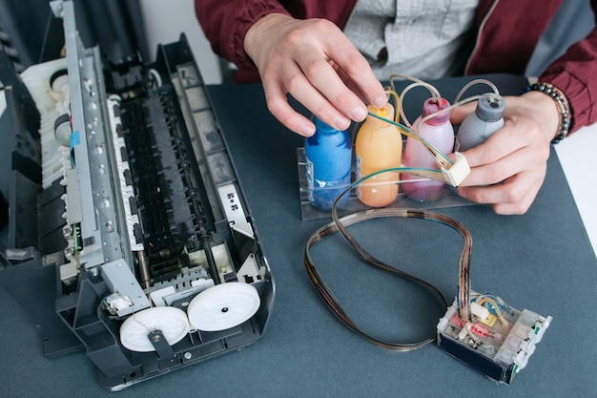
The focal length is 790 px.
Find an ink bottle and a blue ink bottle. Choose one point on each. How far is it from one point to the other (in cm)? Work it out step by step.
Ink bottle: at (378, 157), depth ≈ 90.8 cm
Blue ink bottle: at (328, 165), depth ≈ 91.4 cm
Offset in the image plane ≈ 5.7 cm
Depth offset = 91.4 − 90.8 = 0.6 cm
Straight-line distance = √(offset in the image plane² + depth offset²) = √(5.7² + 0.6²) = 5.7 cm
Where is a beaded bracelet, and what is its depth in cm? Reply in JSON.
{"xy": [561, 106], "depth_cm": 99.0}
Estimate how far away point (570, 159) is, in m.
1.028
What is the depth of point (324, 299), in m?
0.897
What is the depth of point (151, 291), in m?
0.805
